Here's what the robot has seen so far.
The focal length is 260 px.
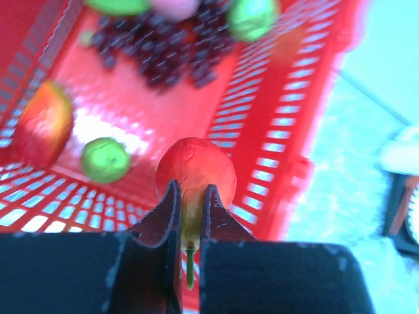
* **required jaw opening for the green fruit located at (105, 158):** 2.5 inches
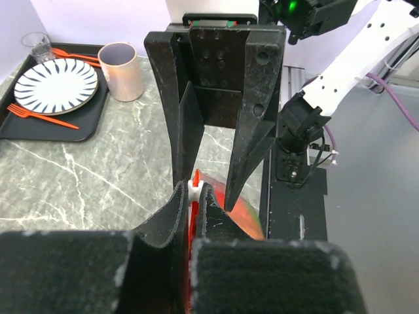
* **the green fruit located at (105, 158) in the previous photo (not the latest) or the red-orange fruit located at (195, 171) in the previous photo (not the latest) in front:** The red-orange fruit
